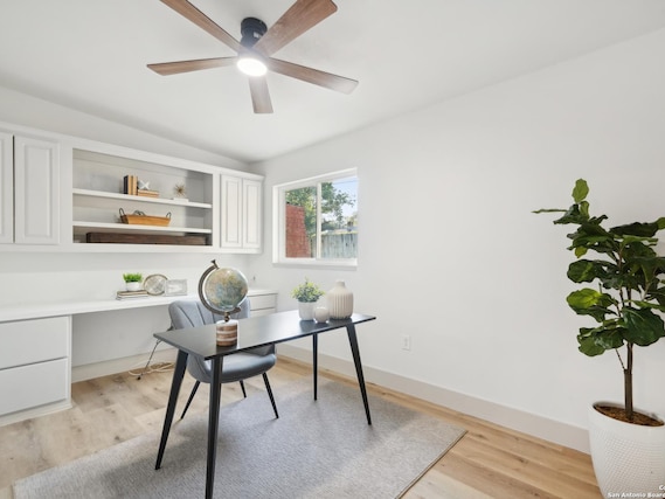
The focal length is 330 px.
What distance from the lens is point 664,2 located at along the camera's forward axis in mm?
1651

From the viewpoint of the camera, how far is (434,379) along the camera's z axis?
8.95 ft

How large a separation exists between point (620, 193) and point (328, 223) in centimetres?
250

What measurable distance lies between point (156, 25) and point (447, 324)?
111 inches

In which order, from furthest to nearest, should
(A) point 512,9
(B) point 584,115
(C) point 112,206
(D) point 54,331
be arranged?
(C) point 112,206, (D) point 54,331, (B) point 584,115, (A) point 512,9

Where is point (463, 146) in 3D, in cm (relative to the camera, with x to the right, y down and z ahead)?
(102, -80, 258)

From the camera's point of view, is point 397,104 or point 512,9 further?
point 397,104

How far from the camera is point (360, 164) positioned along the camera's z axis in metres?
3.28

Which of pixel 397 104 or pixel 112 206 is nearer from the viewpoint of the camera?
pixel 397 104

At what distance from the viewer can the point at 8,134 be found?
8.38ft

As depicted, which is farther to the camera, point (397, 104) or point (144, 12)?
point (397, 104)

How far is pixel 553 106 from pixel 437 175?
0.87 meters

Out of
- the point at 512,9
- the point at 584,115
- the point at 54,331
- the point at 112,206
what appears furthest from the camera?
the point at 112,206

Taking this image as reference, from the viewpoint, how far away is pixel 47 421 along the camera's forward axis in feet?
7.93

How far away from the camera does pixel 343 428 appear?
2.29 metres

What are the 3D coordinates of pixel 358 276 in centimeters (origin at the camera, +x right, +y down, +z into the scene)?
(26, 27, 328)

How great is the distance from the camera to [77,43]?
2104 millimetres

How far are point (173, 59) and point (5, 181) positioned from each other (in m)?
1.66

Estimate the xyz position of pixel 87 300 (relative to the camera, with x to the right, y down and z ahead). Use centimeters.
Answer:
(-227, 48, 308)

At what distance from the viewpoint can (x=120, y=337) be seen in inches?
133

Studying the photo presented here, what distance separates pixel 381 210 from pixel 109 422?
271cm

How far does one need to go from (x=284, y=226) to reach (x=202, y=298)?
253 centimetres

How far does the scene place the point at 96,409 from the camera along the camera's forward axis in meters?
2.60
